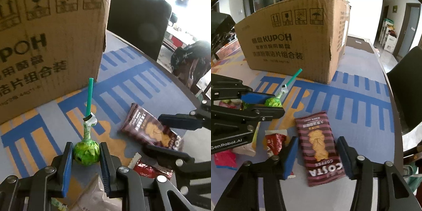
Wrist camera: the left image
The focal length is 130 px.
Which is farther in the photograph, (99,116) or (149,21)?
(149,21)

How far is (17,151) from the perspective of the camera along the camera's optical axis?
107 mm

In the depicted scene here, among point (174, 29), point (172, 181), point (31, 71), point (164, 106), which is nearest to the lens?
point (31, 71)

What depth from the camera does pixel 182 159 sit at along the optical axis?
0.093 meters

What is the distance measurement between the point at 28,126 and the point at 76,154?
71 mm

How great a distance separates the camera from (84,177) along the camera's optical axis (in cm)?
10.9

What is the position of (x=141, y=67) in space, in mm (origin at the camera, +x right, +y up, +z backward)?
(65, 68, -214)

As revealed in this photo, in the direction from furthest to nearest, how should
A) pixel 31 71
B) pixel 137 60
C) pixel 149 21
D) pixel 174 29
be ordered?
pixel 174 29, pixel 149 21, pixel 137 60, pixel 31 71

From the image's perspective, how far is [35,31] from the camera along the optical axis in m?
0.069

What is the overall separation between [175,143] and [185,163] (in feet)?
0.170

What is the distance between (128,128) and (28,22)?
13.2 cm

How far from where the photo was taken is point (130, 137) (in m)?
0.140

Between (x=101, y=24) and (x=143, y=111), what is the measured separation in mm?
107

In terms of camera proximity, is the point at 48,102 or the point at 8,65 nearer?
the point at 8,65

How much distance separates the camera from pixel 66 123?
13.7cm

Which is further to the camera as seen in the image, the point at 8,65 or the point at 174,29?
the point at 174,29

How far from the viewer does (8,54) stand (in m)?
0.067

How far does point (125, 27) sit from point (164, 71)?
0.436m

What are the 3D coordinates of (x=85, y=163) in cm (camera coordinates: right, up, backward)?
(-1.6, -4.9, -9.9)

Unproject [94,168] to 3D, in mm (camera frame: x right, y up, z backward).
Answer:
(-9, -63, -116)

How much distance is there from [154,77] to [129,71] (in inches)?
1.81

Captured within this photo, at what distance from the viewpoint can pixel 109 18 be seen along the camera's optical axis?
54.1 cm

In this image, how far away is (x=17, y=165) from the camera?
99mm
